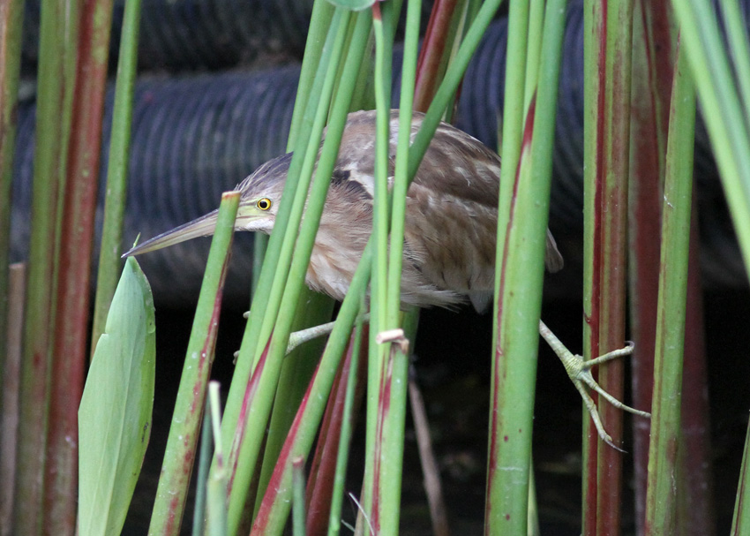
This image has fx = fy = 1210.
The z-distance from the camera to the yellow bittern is 24 inches.
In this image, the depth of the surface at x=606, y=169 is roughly 17 inches.
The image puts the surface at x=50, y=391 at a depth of 19 inches.
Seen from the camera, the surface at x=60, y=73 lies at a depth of 18 inches.
